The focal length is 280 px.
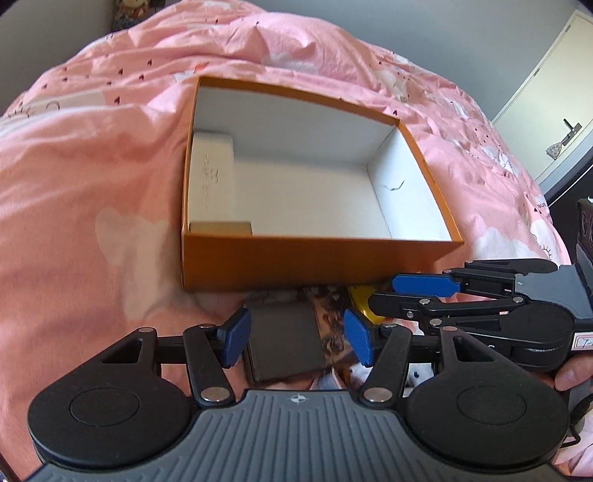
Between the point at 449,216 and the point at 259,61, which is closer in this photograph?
the point at 449,216

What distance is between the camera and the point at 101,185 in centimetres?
19.6

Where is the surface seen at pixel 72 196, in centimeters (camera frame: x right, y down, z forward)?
(-17.6, -4.1, 16.0)

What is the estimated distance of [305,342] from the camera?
0.254 m

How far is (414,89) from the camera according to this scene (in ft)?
2.573

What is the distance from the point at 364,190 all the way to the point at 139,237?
1.103ft

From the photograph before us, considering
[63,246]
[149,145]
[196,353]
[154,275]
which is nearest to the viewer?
[196,353]

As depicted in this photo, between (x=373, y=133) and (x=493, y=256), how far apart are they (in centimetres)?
26.3

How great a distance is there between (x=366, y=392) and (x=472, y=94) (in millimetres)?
2720

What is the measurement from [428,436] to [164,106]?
1.381 ft

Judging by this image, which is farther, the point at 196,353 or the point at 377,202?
the point at 377,202

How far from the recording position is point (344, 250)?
0.743 ft

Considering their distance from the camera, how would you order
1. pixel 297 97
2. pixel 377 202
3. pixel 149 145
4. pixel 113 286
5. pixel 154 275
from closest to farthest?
1. pixel 113 286
2. pixel 154 275
3. pixel 149 145
4. pixel 297 97
5. pixel 377 202

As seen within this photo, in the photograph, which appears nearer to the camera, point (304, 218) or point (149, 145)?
point (149, 145)

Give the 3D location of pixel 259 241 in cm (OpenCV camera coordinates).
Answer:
(-2.6, -0.5, 18.8)

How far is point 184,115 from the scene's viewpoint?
0.330 meters

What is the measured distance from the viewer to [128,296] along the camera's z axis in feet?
0.652

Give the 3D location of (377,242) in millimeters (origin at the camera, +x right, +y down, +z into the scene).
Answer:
(67, -5, 227)

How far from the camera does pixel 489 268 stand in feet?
0.588

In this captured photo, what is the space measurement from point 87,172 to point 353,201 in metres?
0.351

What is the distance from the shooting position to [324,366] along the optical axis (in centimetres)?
25.2

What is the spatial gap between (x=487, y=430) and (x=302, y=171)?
393 mm

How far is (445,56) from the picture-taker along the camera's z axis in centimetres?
156.7
